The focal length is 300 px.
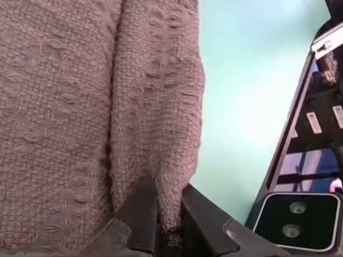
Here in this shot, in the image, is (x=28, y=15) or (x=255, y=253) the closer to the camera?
(x=255, y=253)

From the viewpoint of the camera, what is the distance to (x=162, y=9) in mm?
149

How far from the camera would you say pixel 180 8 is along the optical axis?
15.2 cm

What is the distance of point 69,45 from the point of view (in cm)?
12.4

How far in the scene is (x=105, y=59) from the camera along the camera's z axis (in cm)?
13.5

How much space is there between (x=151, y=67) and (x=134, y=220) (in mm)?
81

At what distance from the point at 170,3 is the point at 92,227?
111mm

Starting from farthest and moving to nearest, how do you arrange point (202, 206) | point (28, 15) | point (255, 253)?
point (28, 15) > point (202, 206) > point (255, 253)

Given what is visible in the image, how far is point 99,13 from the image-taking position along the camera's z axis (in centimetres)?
13.6

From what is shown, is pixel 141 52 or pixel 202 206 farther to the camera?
pixel 141 52

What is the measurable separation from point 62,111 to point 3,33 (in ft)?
0.119

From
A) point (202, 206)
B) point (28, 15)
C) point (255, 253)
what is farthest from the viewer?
point (28, 15)

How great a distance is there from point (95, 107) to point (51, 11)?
43mm

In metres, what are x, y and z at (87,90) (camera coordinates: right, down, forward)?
(-0.036, -0.016, 0.126)

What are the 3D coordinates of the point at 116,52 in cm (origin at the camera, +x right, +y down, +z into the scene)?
(-2.6, -3.5, 13.8)

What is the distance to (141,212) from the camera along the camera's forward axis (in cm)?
7.7

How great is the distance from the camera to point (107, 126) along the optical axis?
5.13 inches

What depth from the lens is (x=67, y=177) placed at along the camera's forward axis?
0.114 m

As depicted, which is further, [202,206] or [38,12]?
[38,12]

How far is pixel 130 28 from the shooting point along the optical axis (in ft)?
0.464

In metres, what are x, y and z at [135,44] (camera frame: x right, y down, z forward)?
(-0.017, -0.038, 0.139)

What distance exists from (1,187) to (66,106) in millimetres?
40

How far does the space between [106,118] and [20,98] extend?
1.45 inches
